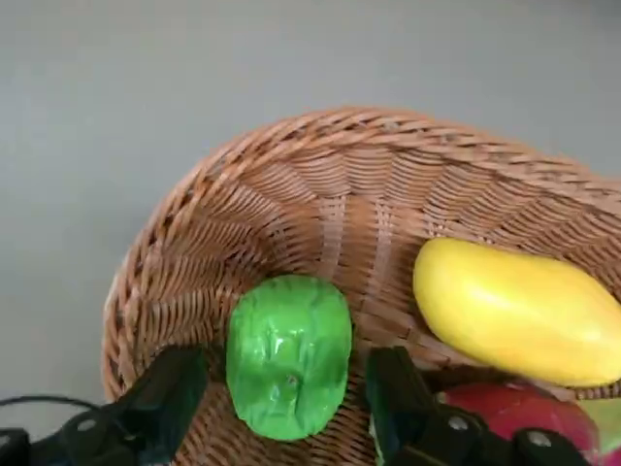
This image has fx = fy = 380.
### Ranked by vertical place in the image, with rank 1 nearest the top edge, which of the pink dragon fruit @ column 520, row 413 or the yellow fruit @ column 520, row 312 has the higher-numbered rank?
The pink dragon fruit

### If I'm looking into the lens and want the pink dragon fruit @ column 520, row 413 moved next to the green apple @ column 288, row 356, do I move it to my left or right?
Right

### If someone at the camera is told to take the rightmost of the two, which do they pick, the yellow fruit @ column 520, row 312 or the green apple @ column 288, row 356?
The yellow fruit

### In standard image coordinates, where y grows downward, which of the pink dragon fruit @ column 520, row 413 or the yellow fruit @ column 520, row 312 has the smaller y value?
The yellow fruit

